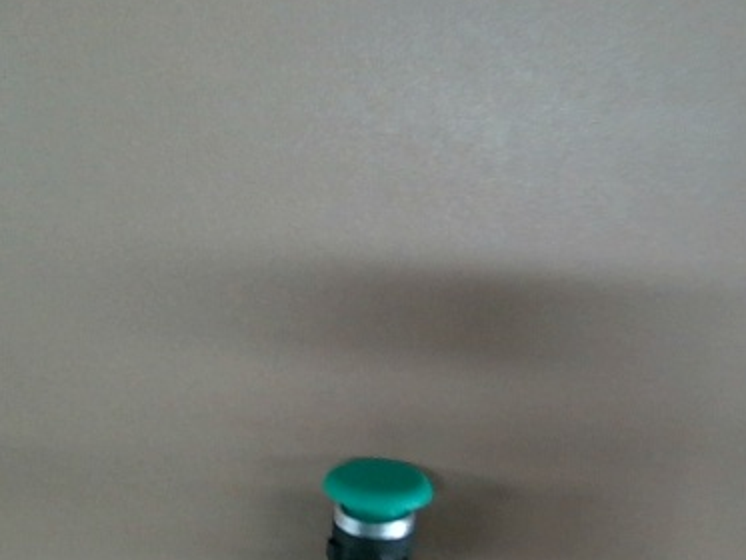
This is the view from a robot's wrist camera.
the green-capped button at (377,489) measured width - 3.7 centimeters.
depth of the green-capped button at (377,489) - 26.6 centimeters.
